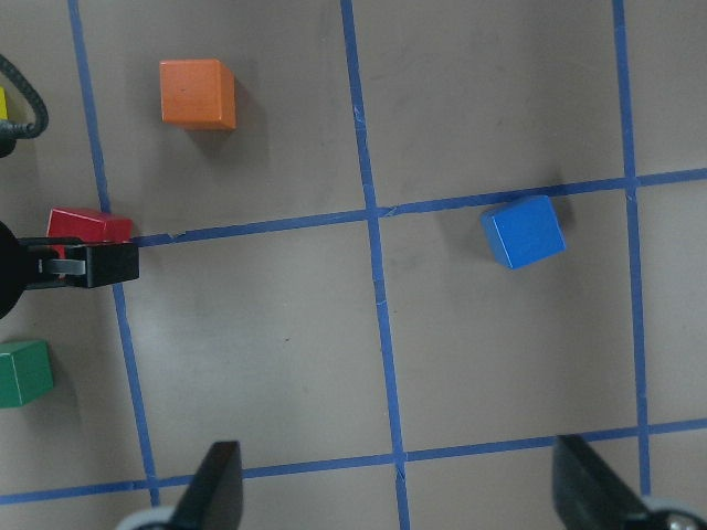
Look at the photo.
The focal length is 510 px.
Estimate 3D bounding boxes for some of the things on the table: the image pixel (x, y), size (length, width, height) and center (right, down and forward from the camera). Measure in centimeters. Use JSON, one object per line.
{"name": "orange cube", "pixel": [196, 94], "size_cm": [5.5, 5.5, 4.9], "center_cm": [-13.0, -14.3, 44.3]}

